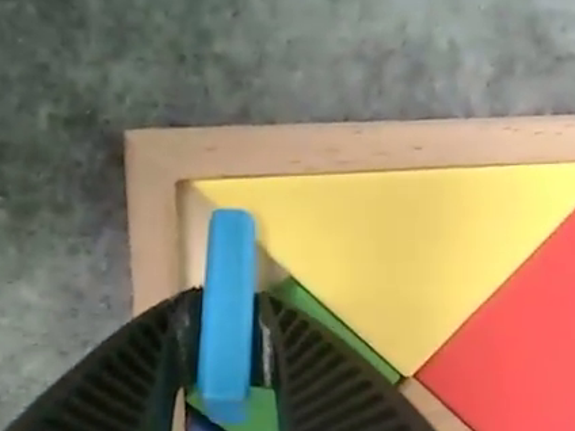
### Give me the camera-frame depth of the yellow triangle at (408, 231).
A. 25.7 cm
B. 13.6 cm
B. 13.6 cm

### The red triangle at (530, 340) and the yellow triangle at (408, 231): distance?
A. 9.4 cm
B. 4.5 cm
B. 4.5 cm

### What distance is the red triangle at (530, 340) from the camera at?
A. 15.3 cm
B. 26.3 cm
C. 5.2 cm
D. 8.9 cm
A. 15.3 cm

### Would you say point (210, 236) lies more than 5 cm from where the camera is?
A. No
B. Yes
B. Yes

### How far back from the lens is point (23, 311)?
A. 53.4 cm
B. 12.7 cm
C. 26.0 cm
B. 12.7 cm

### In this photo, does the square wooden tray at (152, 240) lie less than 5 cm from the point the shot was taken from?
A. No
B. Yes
A. No

